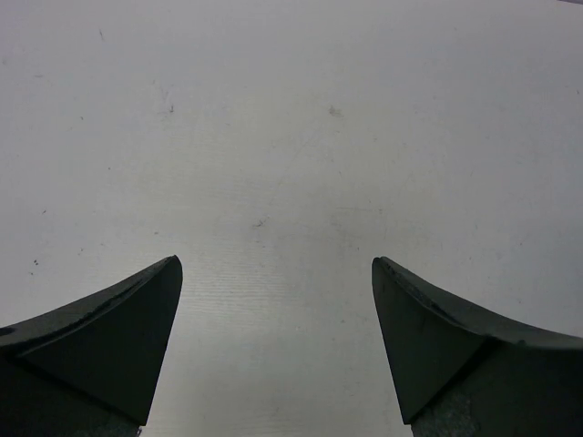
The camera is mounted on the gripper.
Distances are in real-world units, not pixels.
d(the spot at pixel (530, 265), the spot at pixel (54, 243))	519 millimetres
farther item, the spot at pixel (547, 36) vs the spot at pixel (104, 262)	the spot at pixel (547, 36)
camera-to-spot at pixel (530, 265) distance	415 millimetres
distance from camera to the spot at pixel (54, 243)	348 millimetres
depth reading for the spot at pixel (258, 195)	392 millimetres
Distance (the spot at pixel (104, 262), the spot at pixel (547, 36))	677 millimetres
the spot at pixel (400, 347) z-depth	113 millimetres
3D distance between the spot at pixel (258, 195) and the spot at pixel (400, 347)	296 millimetres
